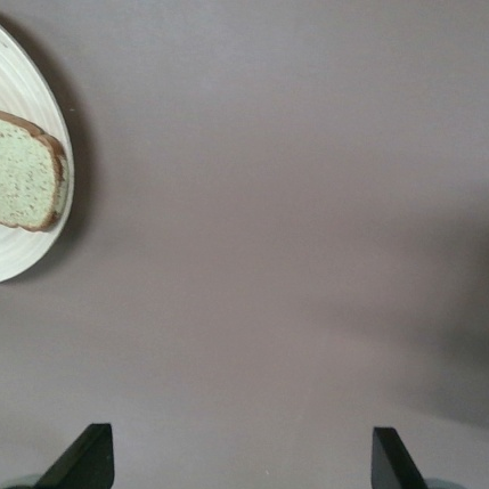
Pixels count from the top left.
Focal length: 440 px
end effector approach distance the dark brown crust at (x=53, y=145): 29.0 cm
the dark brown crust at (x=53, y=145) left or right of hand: Left
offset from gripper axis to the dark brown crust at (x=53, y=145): 20.6 cm to the left; 15.6 cm up
